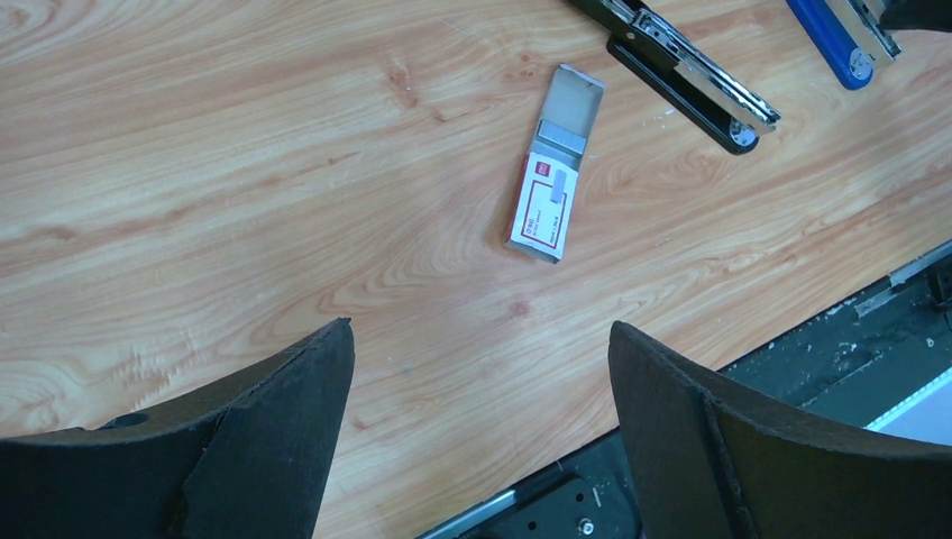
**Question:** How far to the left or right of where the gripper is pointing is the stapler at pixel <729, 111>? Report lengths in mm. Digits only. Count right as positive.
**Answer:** 191

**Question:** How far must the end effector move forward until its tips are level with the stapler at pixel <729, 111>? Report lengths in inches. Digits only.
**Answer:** 10.0

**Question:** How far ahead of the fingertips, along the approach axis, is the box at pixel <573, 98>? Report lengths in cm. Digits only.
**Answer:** 23.8

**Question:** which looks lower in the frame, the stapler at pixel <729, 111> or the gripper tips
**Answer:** the gripper tips

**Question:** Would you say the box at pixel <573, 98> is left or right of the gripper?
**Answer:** right

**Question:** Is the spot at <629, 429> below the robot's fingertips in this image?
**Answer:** yes

